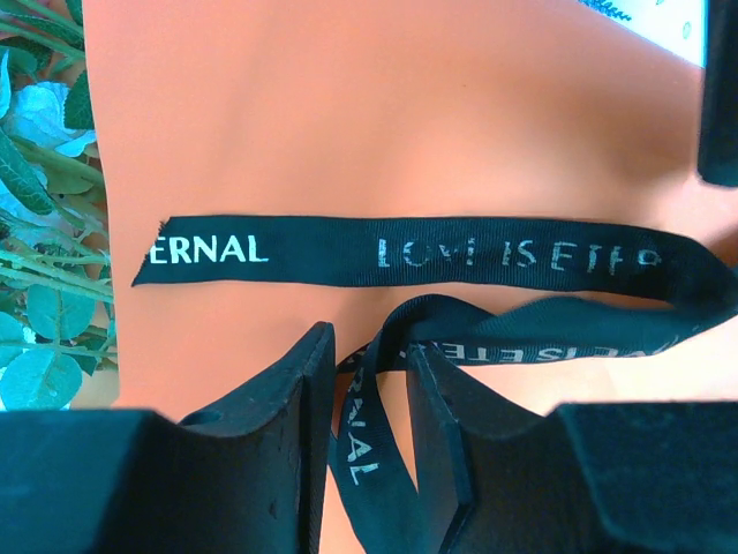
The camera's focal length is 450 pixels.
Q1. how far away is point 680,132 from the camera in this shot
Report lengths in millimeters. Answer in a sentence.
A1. The camera is separated from point 680,132 by 142 mm.

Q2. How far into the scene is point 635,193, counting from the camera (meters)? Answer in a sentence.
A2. From the lens, point 635,193 is about 0.145 m away.

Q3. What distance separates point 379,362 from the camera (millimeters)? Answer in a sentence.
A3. Along the camera's viewing axis, point 379,362 is 149 mm out.

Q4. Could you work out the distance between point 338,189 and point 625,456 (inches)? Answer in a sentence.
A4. Going straight from point 338,189 to point 625,456 covers 5.3 in.

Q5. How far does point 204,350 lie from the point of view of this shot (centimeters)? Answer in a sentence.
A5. Along the camera's viewing axis, point 204,350 is 17.5 cm out.

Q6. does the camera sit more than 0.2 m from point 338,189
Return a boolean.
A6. False

